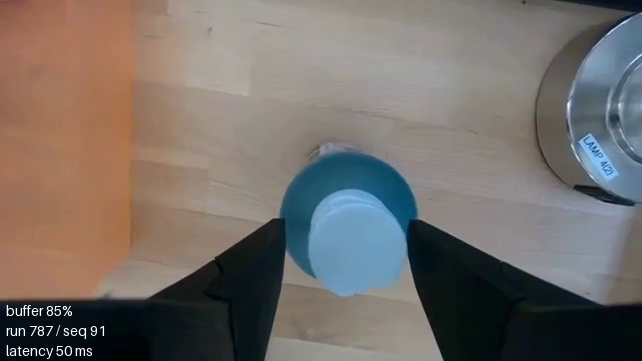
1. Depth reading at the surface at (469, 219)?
About 9.9 in
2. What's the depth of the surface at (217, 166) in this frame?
About 9.8 in
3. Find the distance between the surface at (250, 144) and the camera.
About 9.7 in
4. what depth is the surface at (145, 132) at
About 9.7 in
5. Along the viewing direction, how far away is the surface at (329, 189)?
About 4.3 in
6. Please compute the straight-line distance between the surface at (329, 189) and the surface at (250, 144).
About 5.9 in
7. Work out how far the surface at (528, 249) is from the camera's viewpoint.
About 10.0 in
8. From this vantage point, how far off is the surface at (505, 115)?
About 9.5 in
